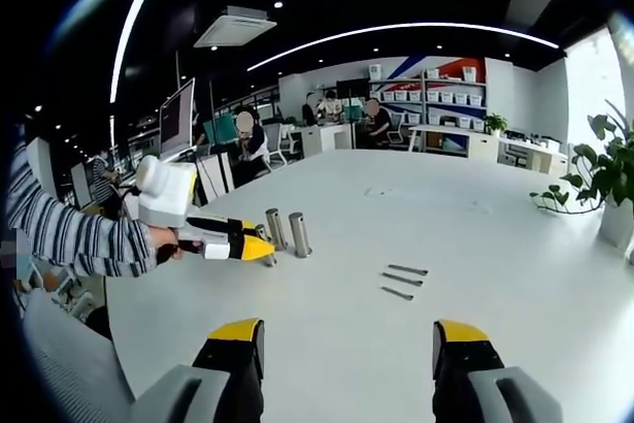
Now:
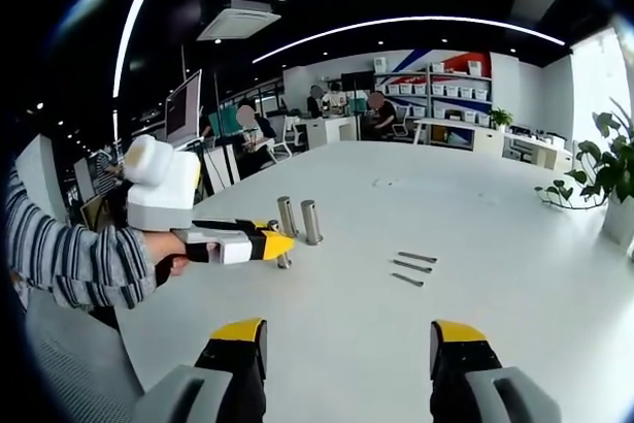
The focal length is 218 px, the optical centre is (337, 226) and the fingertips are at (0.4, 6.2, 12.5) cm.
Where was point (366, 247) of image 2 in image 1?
[356, 259]
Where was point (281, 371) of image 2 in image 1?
[274, 378]
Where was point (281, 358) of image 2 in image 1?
[276, 364]
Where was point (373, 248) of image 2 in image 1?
[364, 259]
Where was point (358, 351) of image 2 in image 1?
[347, 363]
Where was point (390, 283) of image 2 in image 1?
[379, 296]
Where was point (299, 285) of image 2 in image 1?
[289, 295]
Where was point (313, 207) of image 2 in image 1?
[302, 220]
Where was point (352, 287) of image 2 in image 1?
[340, 300]
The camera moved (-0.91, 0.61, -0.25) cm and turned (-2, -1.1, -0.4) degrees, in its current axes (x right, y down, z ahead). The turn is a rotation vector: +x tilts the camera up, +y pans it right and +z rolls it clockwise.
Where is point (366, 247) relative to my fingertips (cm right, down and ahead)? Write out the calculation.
In image 1: (356, 259)
Lens distortion: small
Without the rotation = (356, 259) rotated by (2, 1.1, 0.4) degrees = (360, 251)
Parallax in x = 360 - 366 = -6 px, too small to triangulate
Depth by eye: about 30.6 cm
Right of the camera = (x - centre x) * depth / focal length = (366 - 337) * 30.6 / 218 = 4.1 cm
Down from the camera = (y - centre y) * depth / focal length = (247 - 226) * 30.6 / 218 = 2.9 cm
Offset = (right, down, depth) - fingertips = (4.1, 2.9, 30.6) - (0.4, 6.2, 12.5) = (3.7, -3.3, 18.1) cm
Between the fingers? no
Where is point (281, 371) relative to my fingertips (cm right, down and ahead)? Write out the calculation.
In image 1: (274, 378)
Lens distortion: too large to triangulate
Depth by eye: about 15.7 cm
Right of the camera: about -4.9 cm
Down from the camera: about 12.9 cm
Offset = (right, down, depth) - fingertips = (-4.9, 12.9, 15.7) - (0.4, 6.2, 12.5) = (-5.3, 6.7, 3.2) cm
Between the fingers? no
